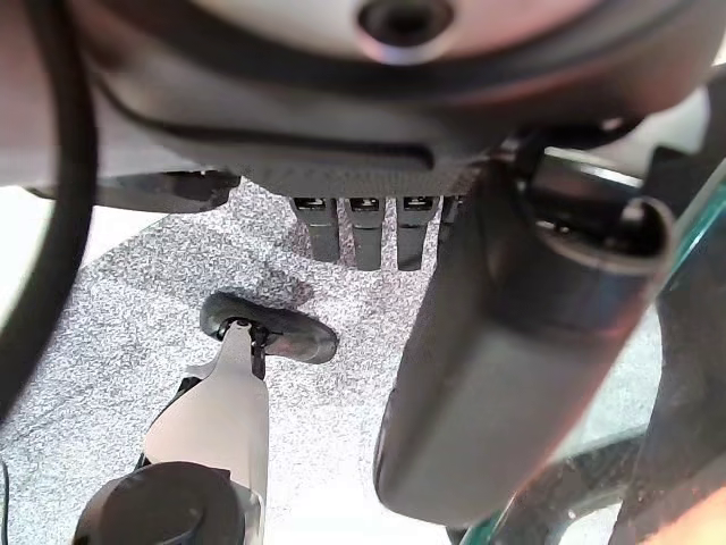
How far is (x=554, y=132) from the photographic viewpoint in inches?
2.20

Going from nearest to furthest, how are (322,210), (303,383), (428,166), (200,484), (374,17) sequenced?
(374,17) < (428,166) < (322,210) < (200,484) < (303,383)

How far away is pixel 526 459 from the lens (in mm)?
74

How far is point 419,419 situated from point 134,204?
9.9cm

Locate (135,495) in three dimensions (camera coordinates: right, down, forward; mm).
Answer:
(-139, 118, 193)

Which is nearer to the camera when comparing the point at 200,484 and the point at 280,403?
the point at 200,484

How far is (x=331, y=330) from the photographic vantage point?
0.55 meters

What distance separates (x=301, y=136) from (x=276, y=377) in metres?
0.56

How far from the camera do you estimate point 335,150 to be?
0.07 meters

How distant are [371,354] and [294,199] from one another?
48.7 centimetres

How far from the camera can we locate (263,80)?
0.05 meters

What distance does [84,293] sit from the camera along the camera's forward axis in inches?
19.00

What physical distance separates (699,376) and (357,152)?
0.635ft

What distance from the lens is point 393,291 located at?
21.16 inches

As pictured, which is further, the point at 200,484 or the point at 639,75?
the point at 200,484

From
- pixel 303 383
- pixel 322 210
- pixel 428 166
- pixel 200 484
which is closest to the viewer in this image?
pixel 428 166

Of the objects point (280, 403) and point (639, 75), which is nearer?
point (639, 75)

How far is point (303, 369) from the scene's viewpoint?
0.57m

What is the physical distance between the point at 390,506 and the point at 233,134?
105 millimetres

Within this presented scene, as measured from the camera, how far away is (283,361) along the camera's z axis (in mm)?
556

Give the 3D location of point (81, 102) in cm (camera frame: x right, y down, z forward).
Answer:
(-4.6, -2.8, 5.2)

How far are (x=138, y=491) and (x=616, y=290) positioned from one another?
0.25 metres

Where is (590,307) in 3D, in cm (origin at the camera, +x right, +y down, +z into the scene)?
(3.2, 0.3, 5.2)
